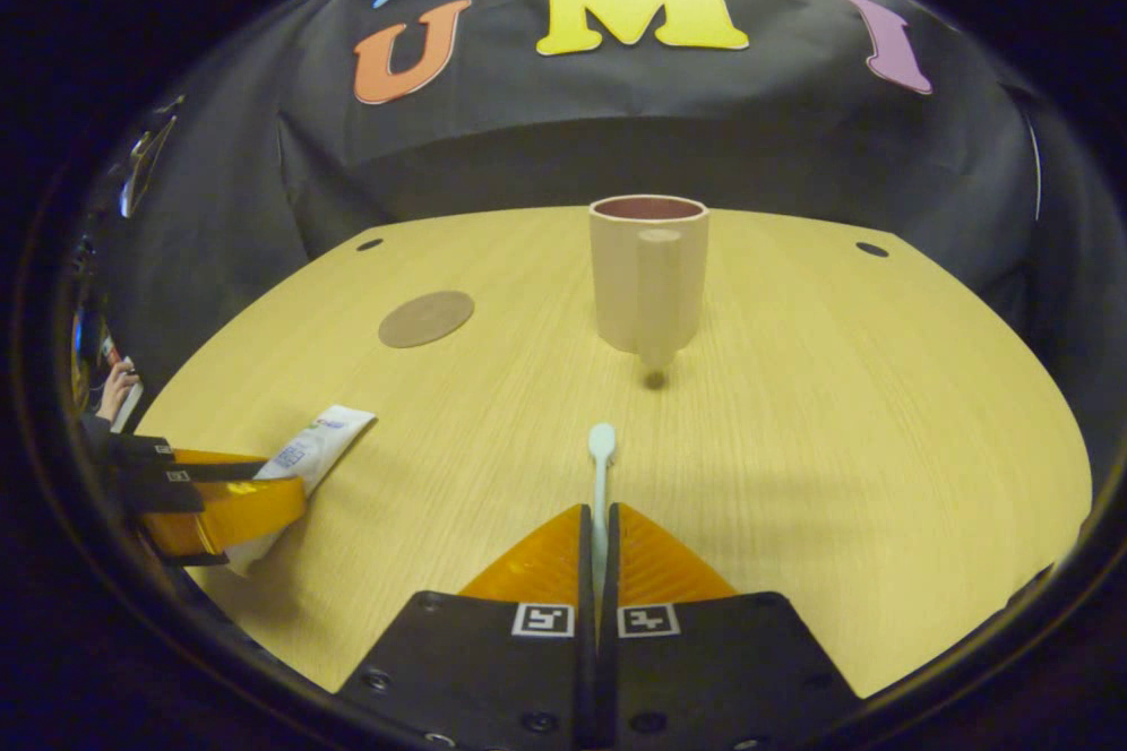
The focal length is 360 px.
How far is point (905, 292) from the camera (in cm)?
30.6
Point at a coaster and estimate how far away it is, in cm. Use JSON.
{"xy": [432, 314], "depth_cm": 31.4}
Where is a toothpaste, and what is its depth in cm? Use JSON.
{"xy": [307, 458], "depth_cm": 16.7}
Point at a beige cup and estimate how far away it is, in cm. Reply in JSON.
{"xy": [644, 249], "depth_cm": 16.4}
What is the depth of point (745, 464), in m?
0.173
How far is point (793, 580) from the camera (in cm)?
11.6
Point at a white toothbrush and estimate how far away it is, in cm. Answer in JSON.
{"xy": [603, 433], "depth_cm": 19.2}
